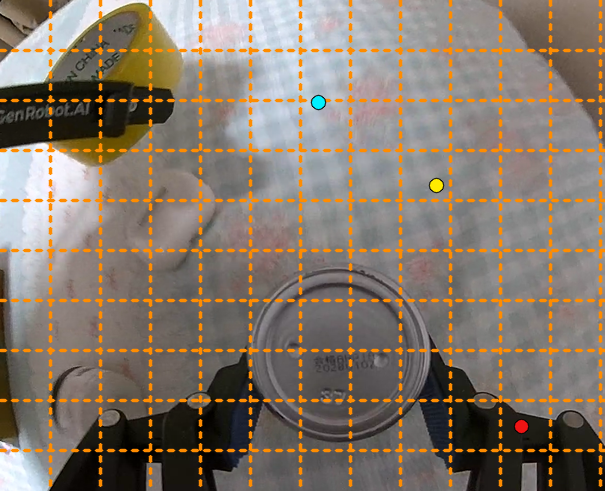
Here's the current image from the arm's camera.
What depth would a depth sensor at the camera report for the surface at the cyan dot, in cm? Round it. 19
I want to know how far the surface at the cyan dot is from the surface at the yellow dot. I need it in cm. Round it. 9
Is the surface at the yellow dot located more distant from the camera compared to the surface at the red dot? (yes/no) Yes
